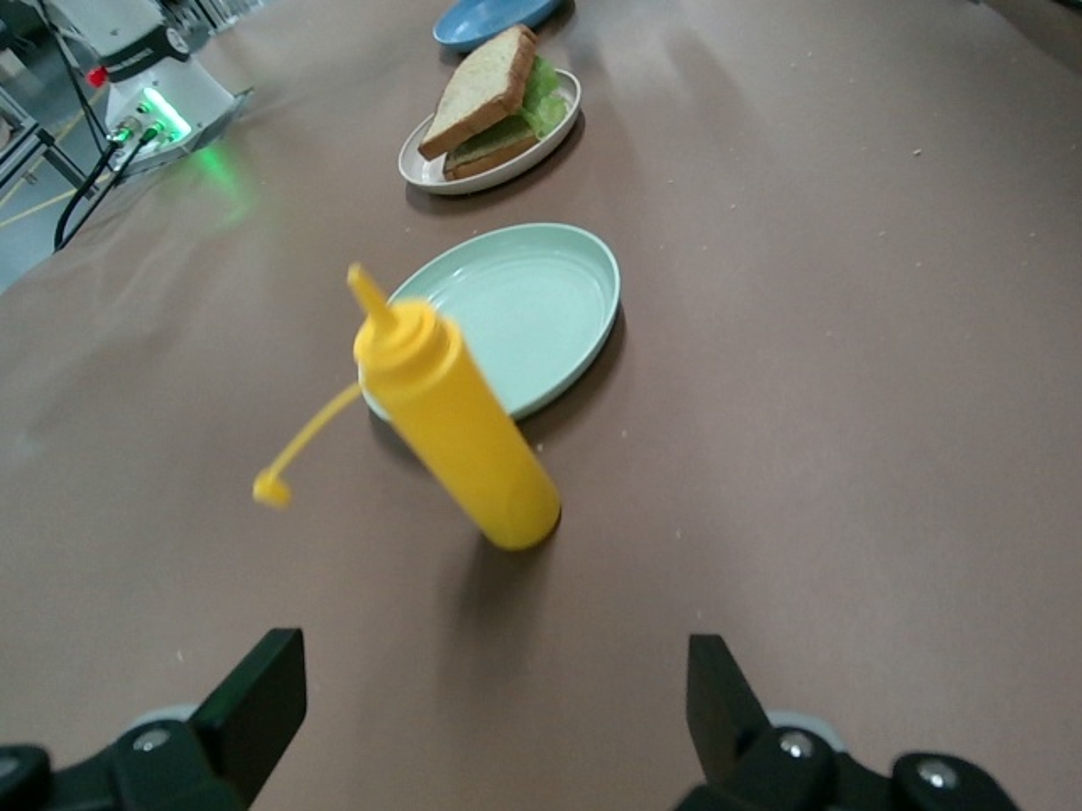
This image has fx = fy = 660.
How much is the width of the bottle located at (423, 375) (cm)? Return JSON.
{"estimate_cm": 4.2}
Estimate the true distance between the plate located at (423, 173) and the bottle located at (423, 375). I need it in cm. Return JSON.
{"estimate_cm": 47.3}
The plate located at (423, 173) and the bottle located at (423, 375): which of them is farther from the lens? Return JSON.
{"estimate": "plate"}
